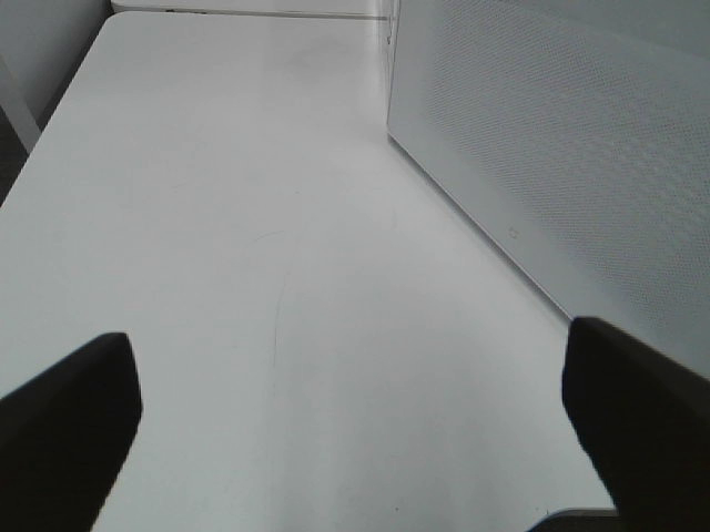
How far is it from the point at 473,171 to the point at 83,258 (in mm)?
312

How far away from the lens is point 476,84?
0.40 metres

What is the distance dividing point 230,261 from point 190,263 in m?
0.03

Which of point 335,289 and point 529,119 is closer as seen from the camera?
point 529,119

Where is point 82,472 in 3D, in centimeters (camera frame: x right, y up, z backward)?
(-4.8, -4.1, -9.8)

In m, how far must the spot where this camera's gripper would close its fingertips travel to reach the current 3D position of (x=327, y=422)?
0.24

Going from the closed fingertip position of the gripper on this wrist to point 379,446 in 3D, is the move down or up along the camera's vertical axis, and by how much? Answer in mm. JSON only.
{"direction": "down", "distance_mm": 93}

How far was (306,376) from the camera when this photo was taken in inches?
14.34

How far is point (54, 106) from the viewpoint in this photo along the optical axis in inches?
24.13

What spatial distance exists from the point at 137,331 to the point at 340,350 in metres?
0.14

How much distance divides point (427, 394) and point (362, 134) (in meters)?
0.27

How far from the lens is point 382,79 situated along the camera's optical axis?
595mm

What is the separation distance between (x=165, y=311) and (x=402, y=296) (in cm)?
17.2

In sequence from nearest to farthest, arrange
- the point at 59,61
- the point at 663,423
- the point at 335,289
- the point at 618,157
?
the point at 663,423 → the point at 618,157 → the point at 335,289 → the point at 59,61

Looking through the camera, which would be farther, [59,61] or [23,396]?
[59,61]

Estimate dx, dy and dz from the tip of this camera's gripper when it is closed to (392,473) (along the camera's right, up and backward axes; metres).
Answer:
(0.023, -0.105, -0.203)

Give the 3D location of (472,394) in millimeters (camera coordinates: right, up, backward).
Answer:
(78, -99, -359)

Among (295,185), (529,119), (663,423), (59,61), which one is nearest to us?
(663,423)

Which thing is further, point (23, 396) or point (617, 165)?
point (617, 165)

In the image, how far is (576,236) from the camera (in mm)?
357

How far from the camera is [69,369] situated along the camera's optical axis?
0.10m

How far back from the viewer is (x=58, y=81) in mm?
621

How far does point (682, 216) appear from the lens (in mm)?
283

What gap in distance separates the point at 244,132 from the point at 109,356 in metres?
0.45

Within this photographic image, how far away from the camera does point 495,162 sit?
406 millimetres

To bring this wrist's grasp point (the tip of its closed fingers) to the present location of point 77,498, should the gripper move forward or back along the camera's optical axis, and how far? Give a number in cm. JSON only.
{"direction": "back", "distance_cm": 2.4}

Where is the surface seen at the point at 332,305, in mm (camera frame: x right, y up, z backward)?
(-15, -47, -402)
